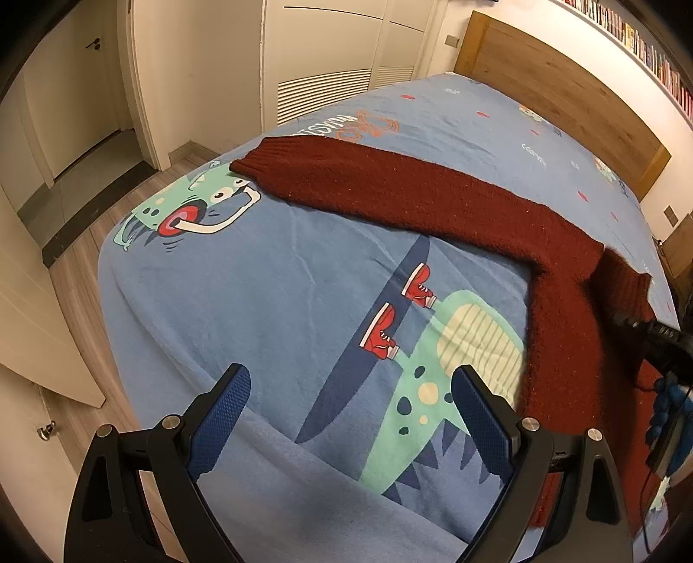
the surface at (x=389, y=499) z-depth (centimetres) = 15.6
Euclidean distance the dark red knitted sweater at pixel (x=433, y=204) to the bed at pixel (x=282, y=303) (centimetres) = 22.0
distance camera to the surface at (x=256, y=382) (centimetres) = 19.6
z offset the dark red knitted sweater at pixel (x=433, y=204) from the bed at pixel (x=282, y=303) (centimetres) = 7.5
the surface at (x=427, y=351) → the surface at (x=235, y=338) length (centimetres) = 16.7
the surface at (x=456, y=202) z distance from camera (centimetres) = 31.7
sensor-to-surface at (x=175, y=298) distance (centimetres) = 22.4
